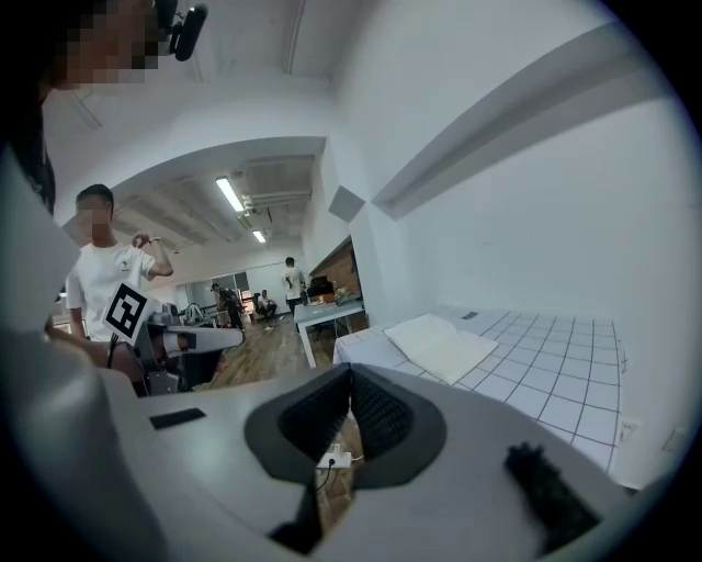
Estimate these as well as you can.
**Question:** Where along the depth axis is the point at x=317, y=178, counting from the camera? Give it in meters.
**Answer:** 2.422

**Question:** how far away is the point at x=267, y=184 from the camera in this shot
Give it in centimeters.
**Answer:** 278.1

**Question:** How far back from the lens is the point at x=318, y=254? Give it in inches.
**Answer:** 134.7

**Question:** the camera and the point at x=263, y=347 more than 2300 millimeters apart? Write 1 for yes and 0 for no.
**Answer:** 1

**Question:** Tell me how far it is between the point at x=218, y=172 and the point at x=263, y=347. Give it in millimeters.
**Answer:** 3293

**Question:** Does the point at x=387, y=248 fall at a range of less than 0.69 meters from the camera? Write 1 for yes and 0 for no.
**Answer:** 0

